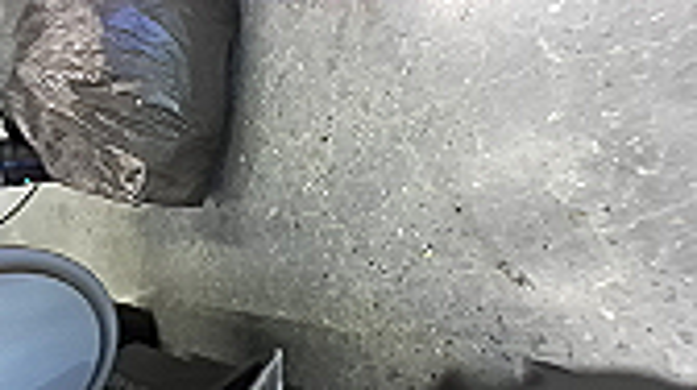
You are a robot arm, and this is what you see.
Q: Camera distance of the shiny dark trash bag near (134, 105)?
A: About 15.0 in.
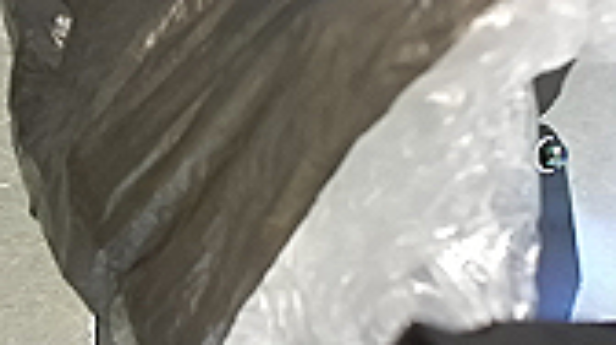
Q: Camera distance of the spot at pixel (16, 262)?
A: About 18.2 in.
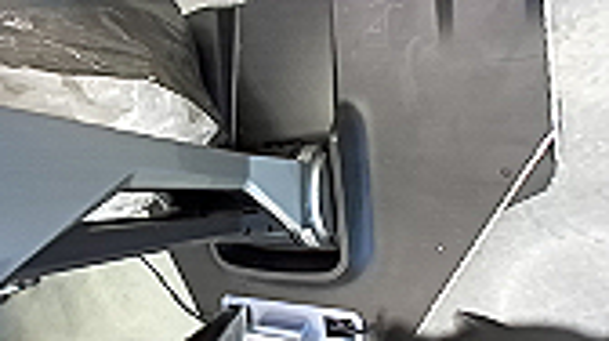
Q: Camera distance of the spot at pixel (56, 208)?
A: About 5.5 in.
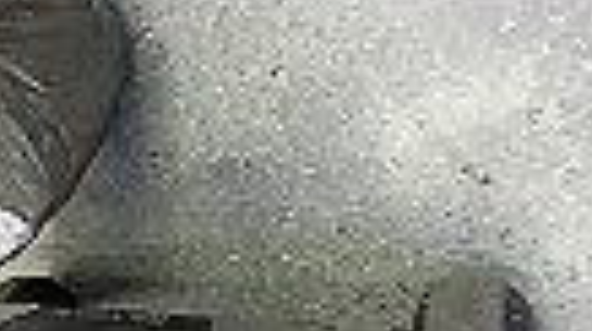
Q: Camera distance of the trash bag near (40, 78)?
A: About 17.0 in.
